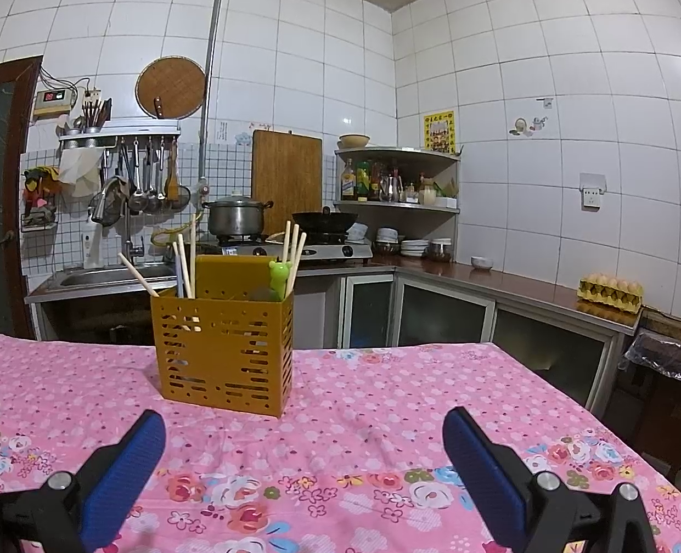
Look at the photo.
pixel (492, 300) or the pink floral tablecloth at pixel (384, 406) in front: The pink floral tablecloth at pixel (384, 406)
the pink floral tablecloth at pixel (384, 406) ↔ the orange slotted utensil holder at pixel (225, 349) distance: 0.2 m
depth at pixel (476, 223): 1.8 m
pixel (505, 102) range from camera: 1.6 m
